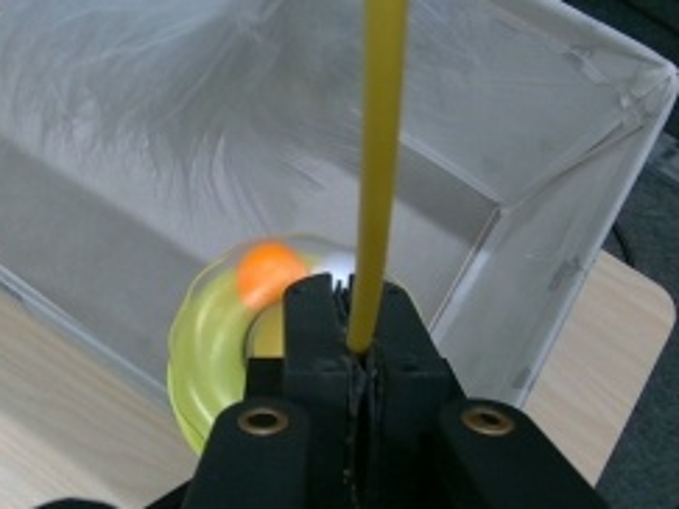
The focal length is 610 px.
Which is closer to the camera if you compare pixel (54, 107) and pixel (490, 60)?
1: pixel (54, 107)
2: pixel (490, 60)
2
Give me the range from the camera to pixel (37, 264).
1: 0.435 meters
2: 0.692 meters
1
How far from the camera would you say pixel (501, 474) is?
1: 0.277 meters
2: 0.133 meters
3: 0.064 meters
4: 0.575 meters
3
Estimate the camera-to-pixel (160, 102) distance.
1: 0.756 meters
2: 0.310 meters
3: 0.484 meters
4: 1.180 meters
3
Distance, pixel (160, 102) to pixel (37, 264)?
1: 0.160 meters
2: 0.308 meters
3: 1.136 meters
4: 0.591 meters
1
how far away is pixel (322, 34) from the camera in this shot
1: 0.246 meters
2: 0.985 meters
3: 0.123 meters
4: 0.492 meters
4
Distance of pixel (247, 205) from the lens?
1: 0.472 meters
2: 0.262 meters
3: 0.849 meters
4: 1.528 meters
1
